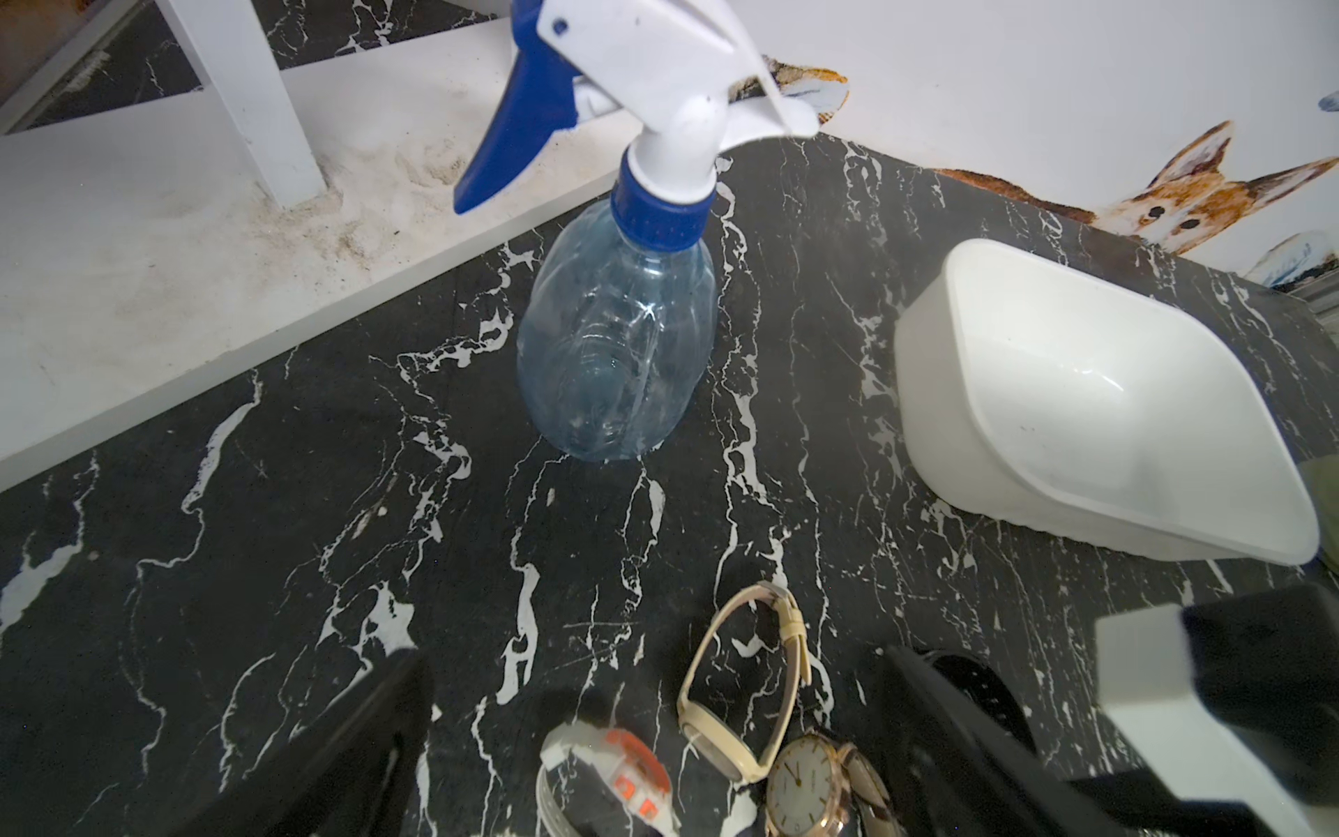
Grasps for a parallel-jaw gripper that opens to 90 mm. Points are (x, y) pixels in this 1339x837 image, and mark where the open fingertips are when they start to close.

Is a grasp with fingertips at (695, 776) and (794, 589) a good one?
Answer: Yes

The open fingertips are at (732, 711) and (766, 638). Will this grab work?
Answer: No

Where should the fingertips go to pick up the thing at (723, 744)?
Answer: [[687, 767], [783, 579]]

